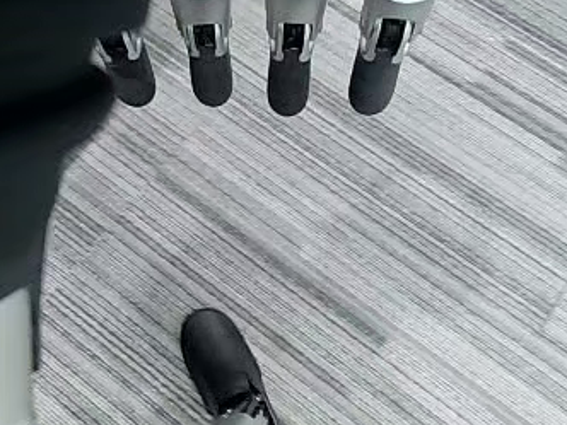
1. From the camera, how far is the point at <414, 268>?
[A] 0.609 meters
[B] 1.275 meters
[A]
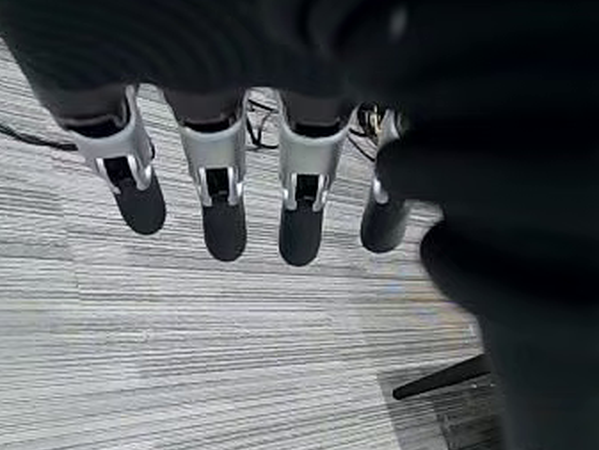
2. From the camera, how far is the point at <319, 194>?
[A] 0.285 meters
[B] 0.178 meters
[B]
